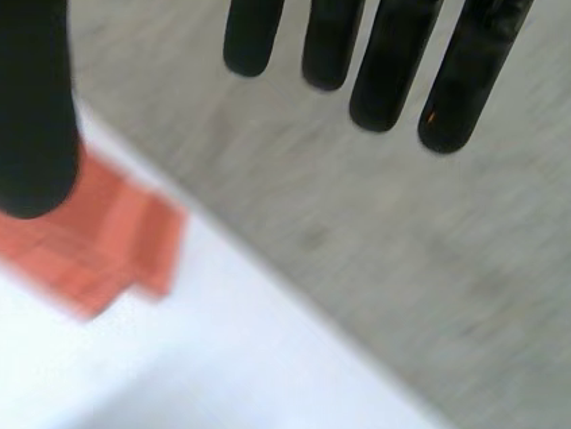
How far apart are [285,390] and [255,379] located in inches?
1.47

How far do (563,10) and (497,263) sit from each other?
0.905 ft

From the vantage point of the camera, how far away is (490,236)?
590mm

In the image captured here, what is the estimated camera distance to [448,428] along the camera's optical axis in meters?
0.619

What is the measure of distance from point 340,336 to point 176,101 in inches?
14.12

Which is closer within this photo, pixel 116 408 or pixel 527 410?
pixel 116 408

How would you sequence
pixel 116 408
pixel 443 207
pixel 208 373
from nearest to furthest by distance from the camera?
1. pixel 116 408
2. pixel 208 373
3. pixel 443 207

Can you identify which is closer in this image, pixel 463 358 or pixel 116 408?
pixel 116 408

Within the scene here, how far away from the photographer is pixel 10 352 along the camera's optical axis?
0.345m

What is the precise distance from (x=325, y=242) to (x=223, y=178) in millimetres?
151

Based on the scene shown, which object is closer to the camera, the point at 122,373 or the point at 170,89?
the point at 122,373

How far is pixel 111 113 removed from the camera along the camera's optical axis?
2.320ft

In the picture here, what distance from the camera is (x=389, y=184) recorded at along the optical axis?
0.615 metres

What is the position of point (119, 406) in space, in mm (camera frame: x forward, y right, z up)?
(374, -116, -134)

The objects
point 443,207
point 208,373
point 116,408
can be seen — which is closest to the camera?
point 116,408

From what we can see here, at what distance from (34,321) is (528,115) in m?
0.512

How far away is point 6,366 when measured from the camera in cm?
33.5

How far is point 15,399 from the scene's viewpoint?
324mm

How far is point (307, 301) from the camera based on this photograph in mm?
653

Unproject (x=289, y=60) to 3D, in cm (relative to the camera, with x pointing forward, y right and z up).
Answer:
(63.5, 0.5, 18.7)

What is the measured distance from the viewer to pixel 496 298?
0.594 metres

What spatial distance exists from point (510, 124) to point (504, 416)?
0.317m

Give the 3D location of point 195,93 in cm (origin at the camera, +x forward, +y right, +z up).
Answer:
(67.1, -11.6, 15.5)
